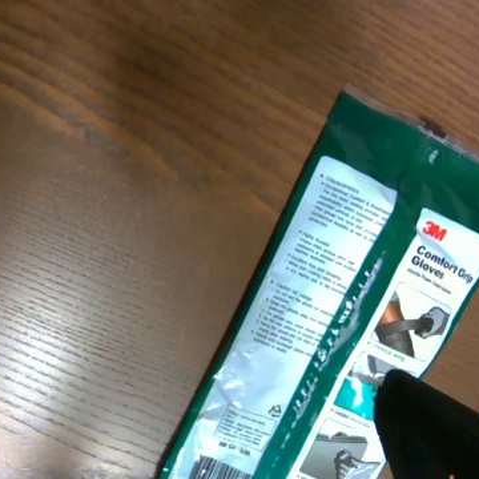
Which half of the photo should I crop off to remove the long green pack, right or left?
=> right
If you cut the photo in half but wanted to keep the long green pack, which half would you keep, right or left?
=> right
